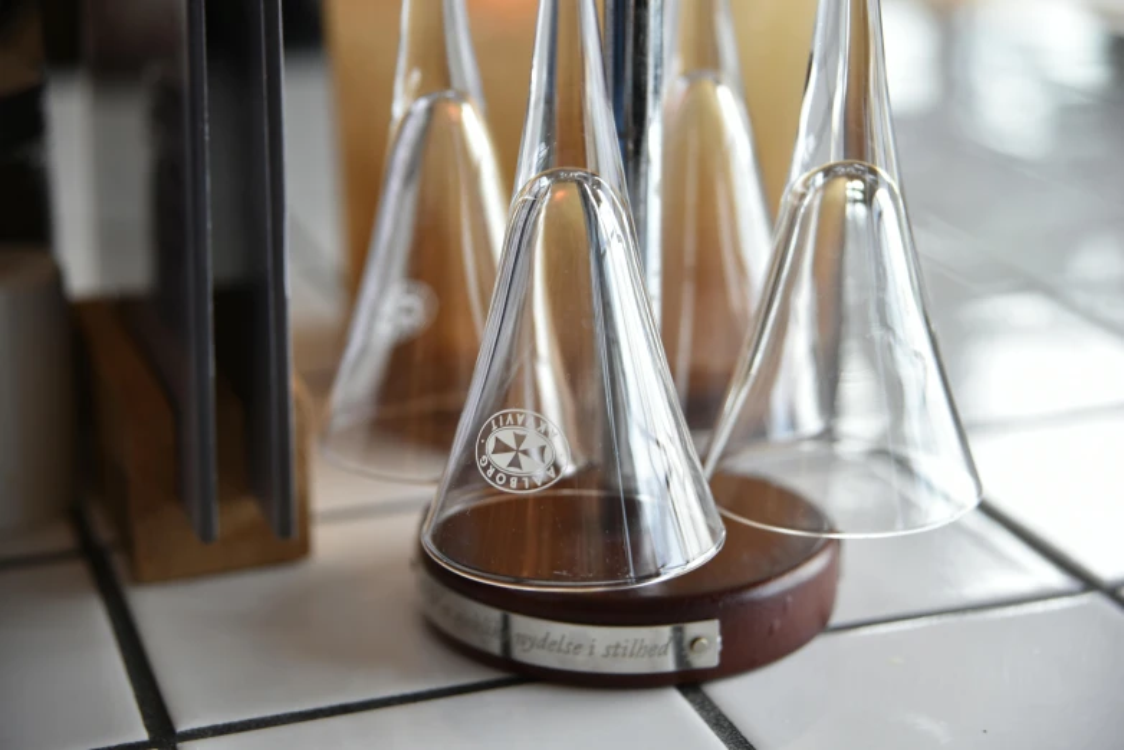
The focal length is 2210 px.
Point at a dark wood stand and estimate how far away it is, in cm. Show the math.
Position in the image: (720, 589)
Endpoints: (433, 627), (832, 592)
Size in pixels = √((832 − 433)² + (627 − 592)²) = 401 px
Actual size ≈ 9.1 cm
Distance = focal length × actual size / size in pixels = 2210 × 9.1 / 401 = 50.2 cm
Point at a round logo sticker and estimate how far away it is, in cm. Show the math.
Position in the image: (521, 451)
Endpoints: (476, 444), (568, 460)
Size in pixels = √((568 − 476)² + (460 − 444)²) = 93 px
Actual size ≈ 2.0 cm
Distance = focal length × actual size / size in pixels = 2210 × 2.0 / 93 = 47.5 cm
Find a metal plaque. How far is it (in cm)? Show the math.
Position in the image: (569, 638)
Endpoints: (426, 615), (719, 658)
Size in pixels = √((719 − 426)² + (658 − 615)²) = 296 px
Actual size ≈ 6.6 cm
Distance = focal length × actual size / size in pixels = 2210 × 6.6 / 296 = 49.3 cm
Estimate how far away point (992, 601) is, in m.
0.538
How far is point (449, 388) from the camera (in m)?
0.577
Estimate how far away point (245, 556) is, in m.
0.559
